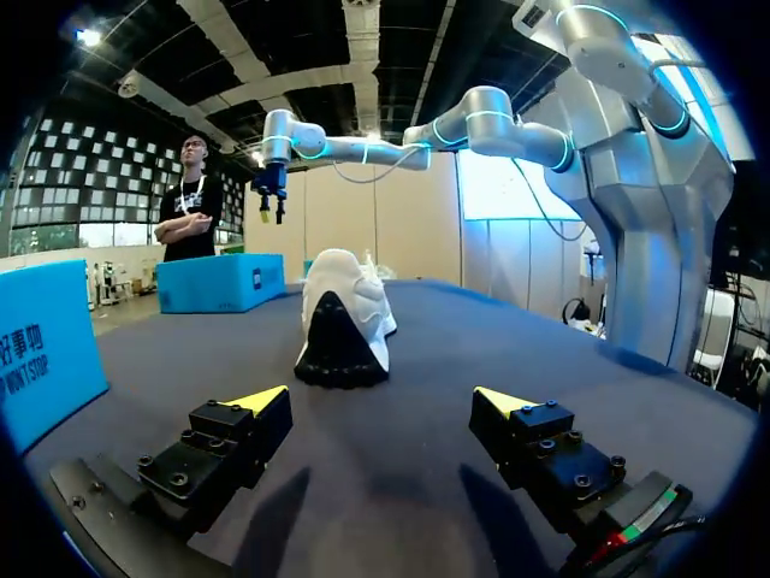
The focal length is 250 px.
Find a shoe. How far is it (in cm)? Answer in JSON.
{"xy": [349, 322], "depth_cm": 21.4}
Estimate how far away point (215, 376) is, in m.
0.221
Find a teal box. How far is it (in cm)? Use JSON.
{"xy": [225, 283], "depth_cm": 52.3}
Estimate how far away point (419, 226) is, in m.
2.321
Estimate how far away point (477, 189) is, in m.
1.931
